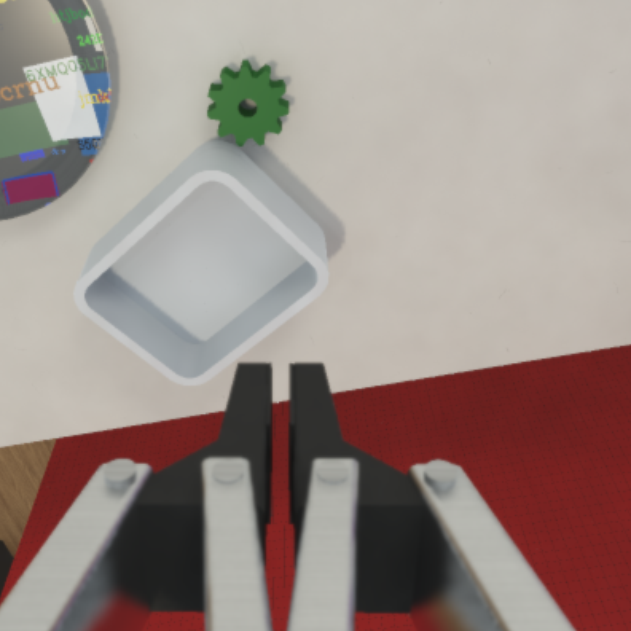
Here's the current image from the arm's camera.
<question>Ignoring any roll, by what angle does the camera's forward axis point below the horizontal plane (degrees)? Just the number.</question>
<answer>55</answer>
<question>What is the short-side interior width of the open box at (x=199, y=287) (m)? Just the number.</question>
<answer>0.097</answer>
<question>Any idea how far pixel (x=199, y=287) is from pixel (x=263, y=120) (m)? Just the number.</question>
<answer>0.129</answer>
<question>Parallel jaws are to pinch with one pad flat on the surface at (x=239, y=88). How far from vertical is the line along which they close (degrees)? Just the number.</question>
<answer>0</answer>
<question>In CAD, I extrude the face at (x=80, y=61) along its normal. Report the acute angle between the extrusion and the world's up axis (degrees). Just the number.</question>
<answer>22</answer>
